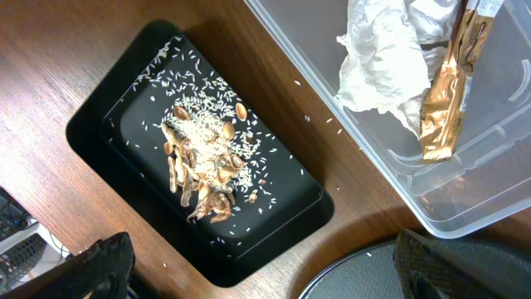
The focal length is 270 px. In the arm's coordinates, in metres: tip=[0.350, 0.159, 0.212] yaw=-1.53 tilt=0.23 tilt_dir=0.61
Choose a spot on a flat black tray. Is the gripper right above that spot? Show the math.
Flat black tray: pixel (100, 124)
Spot straight below the gripper: (290, 130)
Error right in the image: about -0.236 m
Error up in the image: about 0.000 m
Image right, in the arm's axes = (cos(yaw), sin(yaw)) = (cos(-1.53), sin(-1.53)) = (0.041, -0.999)
Image up, in the arm's axes = (-sin(yaw), cos(yaw)) = (0.999, 0.041)
Move = error right * image right + error up * image up = -0.236 * (0.041, -0.999) + 0.000 * (0.999, 0.041) = (-0.010, 0.236) m
Goal = tip + move = (0.350, 0.159) + (-0.010, 0.236) = (0.340, 0.395) m
Distance to move = sqrt((-0.010)^2 + 0.236^2) = 0.236 m
Lined up (within 0.02 m)? 0.236 >= 0.02, so no
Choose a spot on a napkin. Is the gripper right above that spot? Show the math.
Napkin: pixel (382, 58)
Spot straight below the gripper: (290, 130)
Error right in the image: about 0.079 m
Error up in the image: about 0.074 m
Image right, in the arm's axes = (cos(yaw), sin(yaw)) = (cos(-1.53), sin(-1.53)) = (0.041, -0.999)
Image up, in the arm's axes = (-sin(yaw), cos(yaw)) = (0.999, 0.041)
Move = error right * image right + error up * image up = 0.079 * (0.041, -0.999) + 0.074 * (0.999, 0.041) = (0.077, -0.076) m
Goal = tip + move = (0.350, 0.159) + (0.077, -0.076) = (0.427, 0.083) m
Distance to move = sqrt(0.077^2 + (-0.076)^2) = 0.108 m
Lined up (within 0.02 m)? 0.108 >= 0.02, so no
